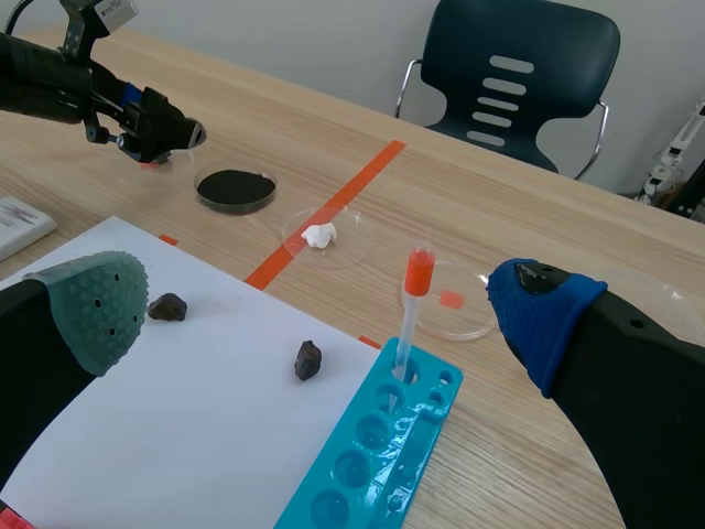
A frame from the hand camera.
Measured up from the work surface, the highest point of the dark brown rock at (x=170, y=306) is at 19 mm.
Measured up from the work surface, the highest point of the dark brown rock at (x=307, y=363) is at 20 mm.
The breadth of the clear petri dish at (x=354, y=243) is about 92 mm.
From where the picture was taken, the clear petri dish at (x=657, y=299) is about 433 mm away.
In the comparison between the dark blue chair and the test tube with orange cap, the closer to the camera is the test tube with orange cap.
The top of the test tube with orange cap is 157 mm above the work surface.
